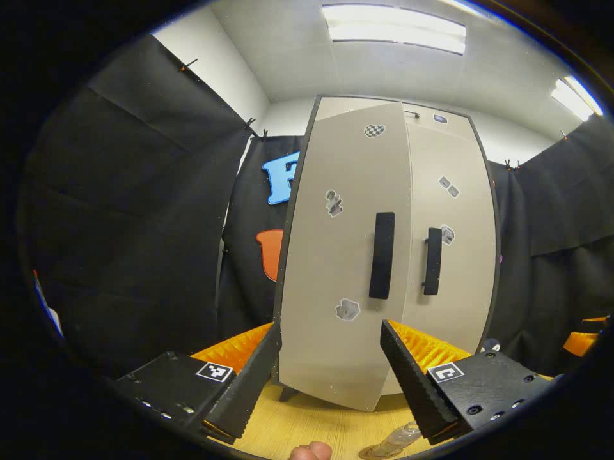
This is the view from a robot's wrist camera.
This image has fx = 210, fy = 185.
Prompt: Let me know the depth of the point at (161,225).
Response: 65.1 centimetres or so.

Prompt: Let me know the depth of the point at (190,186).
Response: 77.5 centimetres or so.

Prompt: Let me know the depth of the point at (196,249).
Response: 80.6 centimetres or so.

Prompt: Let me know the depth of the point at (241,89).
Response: 170.6 centimetres or so.

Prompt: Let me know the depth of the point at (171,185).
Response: 68.4 centimetres or so.

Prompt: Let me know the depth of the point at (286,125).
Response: 212.1 centimetres or so.

